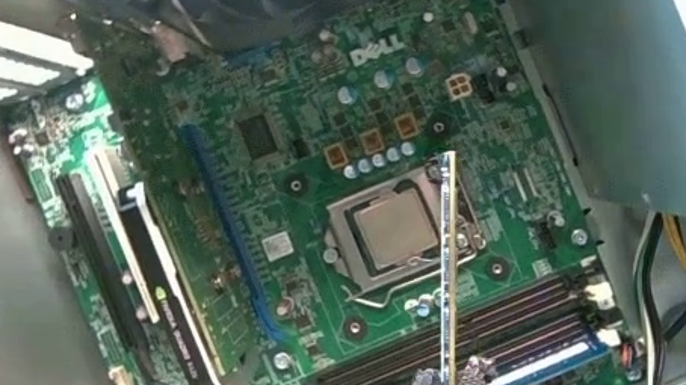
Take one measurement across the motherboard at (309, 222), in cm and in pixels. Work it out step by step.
True size ≈ 25.0 cm
Opposite edges: (67, 267), (567, 175)
Size in pixels = √((567 − 67)² + (267 − 175)²) = 508 px
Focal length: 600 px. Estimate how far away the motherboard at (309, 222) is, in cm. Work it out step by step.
Distance = focal length × true size / size in pixels = 600 × 25.0 / 508 = 29.5 cm
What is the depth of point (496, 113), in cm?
29.7
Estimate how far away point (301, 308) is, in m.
0.295
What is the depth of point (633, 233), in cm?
30.8
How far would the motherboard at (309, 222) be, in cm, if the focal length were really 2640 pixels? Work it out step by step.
Distance = focal length × true size / size in pixels = 2640 × 25.0 / 508 = 129.9 cm
